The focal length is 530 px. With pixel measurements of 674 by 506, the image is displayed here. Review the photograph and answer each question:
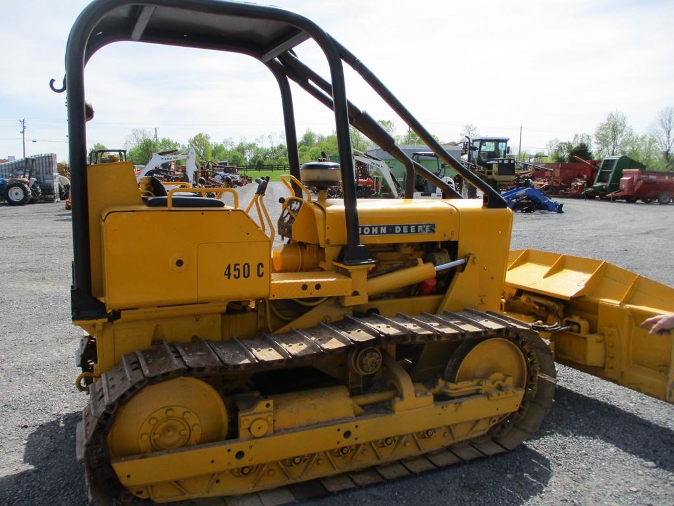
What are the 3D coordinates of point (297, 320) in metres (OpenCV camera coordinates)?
(-0.28, 0.49, 3.85)

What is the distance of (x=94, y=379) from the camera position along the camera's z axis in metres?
3.69

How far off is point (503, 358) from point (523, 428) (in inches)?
22.6

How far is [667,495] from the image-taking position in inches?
136

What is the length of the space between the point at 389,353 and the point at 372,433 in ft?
2.22

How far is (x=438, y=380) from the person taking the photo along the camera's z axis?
3.96 m

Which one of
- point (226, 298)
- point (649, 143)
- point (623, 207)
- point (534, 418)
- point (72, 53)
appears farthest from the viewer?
point (649, 143)

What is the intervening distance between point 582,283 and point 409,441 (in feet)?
7.70

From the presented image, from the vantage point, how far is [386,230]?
13.6 feet

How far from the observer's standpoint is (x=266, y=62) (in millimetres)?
4398

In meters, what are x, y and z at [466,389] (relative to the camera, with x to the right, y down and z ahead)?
(0.95, 1.01, 3.93)

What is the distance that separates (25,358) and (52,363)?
364 millimetres

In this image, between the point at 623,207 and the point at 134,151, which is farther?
the point at 134,151

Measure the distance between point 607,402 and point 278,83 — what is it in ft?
13.4

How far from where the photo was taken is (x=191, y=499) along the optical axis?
3338 millimetres

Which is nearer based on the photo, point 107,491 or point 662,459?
point 107,491

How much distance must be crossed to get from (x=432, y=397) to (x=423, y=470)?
0.50 metres

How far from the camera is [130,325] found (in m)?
3.33

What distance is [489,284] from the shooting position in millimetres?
4617

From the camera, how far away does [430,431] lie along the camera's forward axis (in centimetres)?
386

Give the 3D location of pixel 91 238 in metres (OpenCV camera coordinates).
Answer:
(-1.46, -0.09, 3.18)

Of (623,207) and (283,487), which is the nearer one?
(283,487)

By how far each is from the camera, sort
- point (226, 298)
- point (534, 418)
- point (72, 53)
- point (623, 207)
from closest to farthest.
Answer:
point (72, 53), point (226, 298), point (534, 418), point (623, 207)
